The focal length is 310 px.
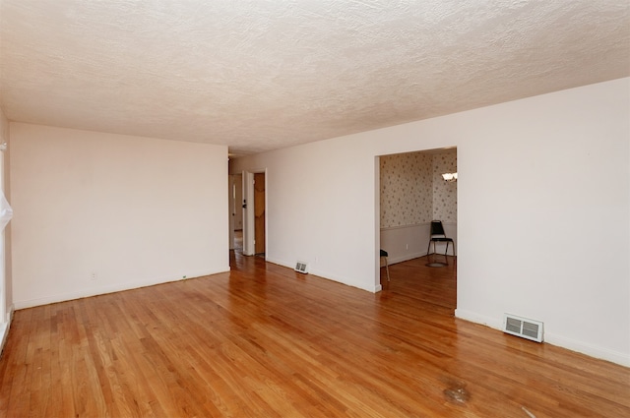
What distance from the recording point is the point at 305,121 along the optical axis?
4.03 m

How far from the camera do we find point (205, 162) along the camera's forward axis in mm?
5668

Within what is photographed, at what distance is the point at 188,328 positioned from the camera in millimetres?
3441

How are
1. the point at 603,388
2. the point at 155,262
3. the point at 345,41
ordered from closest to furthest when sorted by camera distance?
the point at 345,41 → the point at 603,388 → the point at 155,262

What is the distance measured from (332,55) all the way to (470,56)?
0.97 meters

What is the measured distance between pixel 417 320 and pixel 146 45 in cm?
367

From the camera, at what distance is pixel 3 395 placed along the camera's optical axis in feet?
7.46

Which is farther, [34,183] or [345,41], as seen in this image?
[34,183]

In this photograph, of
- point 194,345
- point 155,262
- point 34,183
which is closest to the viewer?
point 194,345

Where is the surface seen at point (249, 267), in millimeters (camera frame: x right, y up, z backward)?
(-1356, -1203, -6410)

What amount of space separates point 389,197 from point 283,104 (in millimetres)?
3751

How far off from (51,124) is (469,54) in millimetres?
4952

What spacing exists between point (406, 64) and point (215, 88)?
163 cm

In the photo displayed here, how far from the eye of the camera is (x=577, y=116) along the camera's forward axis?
9.32 feet

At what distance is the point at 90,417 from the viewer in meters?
2.04

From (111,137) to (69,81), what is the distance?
2367 millimetres

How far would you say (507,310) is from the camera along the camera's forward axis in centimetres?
332

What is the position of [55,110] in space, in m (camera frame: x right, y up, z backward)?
(-2.89, 1.09, -3.44)

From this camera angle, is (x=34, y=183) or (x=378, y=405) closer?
(x=378, y=405)

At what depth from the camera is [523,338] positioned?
3.13m

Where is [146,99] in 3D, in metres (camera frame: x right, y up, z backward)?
(-1.69, 1.09, -3.09)

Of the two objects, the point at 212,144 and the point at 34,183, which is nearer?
the point at 34,183

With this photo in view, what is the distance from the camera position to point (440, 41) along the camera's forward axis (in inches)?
77.4
